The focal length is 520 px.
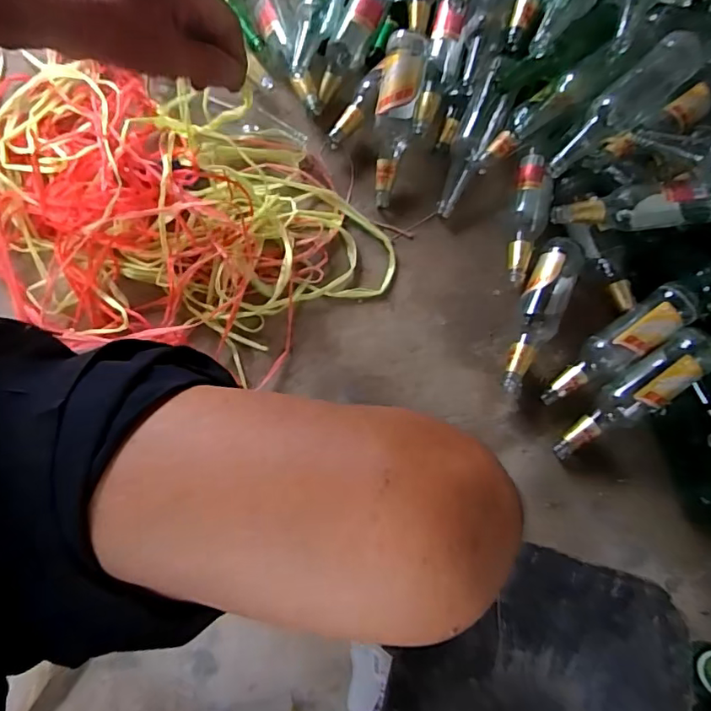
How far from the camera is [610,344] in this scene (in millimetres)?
802

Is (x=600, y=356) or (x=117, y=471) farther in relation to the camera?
(x=600, y=356)

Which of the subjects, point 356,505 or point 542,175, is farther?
point 542,175

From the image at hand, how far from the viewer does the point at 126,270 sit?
0.759 m

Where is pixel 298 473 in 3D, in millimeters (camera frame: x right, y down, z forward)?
(-27, 54, 241)

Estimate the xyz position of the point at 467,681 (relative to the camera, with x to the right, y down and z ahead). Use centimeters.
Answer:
(10.9, 31.7, 51.5)

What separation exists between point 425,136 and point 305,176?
0.224 meters

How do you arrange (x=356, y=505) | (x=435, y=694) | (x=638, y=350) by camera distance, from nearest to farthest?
(x=356, y=505) < (x=435, y=694) < (x=638, y=350)

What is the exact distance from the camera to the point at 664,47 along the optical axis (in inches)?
29.63

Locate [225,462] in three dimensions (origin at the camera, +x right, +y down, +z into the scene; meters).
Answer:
(-0.061, 0.050, 0.246)

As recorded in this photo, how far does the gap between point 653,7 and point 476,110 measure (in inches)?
11.86

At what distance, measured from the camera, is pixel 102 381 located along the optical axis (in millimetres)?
286

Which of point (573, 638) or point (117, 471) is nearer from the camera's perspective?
point (117, 471)

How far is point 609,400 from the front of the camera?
2.564ft

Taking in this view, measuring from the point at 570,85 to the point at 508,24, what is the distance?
15.7 centimetres

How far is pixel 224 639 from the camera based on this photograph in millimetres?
689

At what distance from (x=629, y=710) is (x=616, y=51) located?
2.806 feet

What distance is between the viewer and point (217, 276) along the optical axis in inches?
29.90

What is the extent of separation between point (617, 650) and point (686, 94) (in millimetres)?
799

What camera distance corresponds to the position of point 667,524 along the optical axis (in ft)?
2.639

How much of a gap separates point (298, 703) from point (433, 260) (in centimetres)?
67.2

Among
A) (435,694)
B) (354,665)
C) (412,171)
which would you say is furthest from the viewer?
(412,171)

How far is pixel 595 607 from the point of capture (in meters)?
0.555
